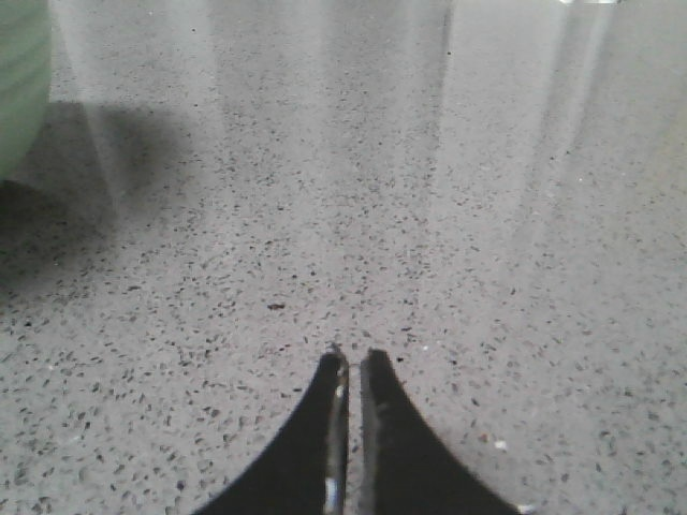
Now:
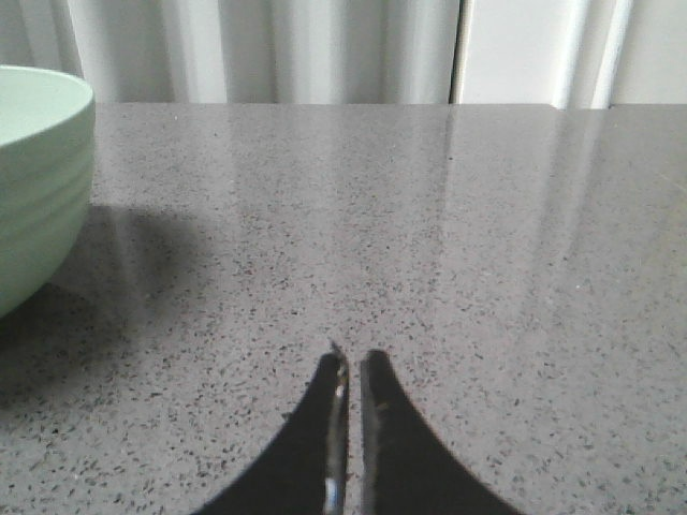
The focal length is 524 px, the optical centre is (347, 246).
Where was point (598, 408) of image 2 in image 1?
[597, 296]
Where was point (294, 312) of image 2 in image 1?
[280, 208]
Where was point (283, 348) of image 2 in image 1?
[269, 242]
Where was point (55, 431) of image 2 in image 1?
[27, 324]
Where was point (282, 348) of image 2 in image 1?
[268, 242]
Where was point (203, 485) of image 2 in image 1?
[185, 373]
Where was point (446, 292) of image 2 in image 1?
[441, 187]
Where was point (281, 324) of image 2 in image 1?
[267, 220]
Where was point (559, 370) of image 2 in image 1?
[559, 261]
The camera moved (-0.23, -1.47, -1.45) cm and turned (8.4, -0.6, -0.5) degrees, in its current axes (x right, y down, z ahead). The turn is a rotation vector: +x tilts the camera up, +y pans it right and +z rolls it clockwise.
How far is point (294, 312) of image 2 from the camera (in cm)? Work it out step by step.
In image 1: (280, 208)
Lens distortion: small
Corrected for the turn = (280, 208) rotated by (-8.4, 0.6, 0.5) degrees = (286, 284)
Parallax in y = 284 - 312 = -28 px
Pixels from centre = 284 - 246 = 38 px
Depth = (focal length * move down - pixels from centre * move ahead) / parallax = (524 * (-1.47) - 38 * (-1.45)) / (-28) = (-770.28 - (-55.1)) / (-28) = -715.18 / (-28) = 25.5 cm
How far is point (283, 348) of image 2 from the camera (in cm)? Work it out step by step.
In image 1: (269, 242)
Lens distortion: small
Corrected for the turn = (269, 242) rotated by (-8.4, 0.6, 0.5) degrees = (274, 319)
Parallax in y = 319 - 348 = -29 px
Pixels from centre = 319 - 246 = 73 px
Depth = (focal length * move down - pixels from centre * move ahead) / parallax = (524 * (-1.47) - 73 * (-1.45)) / (-29) = (-770.28 - (-105.85)) / (-29) = -664.43 / (-29) = 22.9 cm
